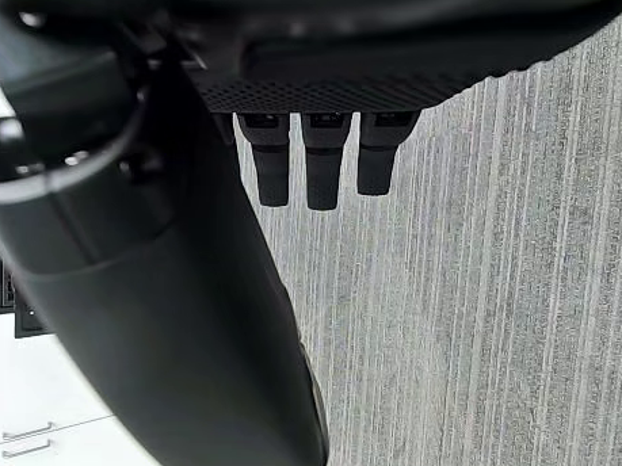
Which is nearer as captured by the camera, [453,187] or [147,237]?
[147,237]

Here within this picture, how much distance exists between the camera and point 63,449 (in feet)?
5.85

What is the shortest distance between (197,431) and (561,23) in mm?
78

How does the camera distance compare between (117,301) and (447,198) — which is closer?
(117,301)

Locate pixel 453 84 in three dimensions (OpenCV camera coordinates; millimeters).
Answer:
(24, -25, 69)

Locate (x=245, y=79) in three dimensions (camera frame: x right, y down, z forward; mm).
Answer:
(-10, -23, 61)

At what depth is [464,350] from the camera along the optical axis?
0.65m

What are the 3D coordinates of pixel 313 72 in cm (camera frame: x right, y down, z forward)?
(0.0, -2.4, 6.0)

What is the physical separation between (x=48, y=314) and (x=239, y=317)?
24 mm

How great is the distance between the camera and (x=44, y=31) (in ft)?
0.14

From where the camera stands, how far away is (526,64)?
0.06m

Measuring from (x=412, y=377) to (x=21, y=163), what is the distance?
760mm

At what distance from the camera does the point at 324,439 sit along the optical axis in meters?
0.09

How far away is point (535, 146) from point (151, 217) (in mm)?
593

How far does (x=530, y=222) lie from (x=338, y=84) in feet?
1.85

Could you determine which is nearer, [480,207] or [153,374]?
[153,374]

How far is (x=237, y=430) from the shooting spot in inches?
2.49

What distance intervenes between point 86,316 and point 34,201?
0.051 ft

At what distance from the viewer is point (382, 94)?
2.88 inches

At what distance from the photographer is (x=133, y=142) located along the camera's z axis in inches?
1.74

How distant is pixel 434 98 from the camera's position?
0.08 metres

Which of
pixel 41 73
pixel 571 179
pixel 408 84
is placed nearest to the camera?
pixel 41 73

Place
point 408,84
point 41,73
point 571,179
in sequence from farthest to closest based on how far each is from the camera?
1. point 571,179
2. point 408,84
3. point 41,73
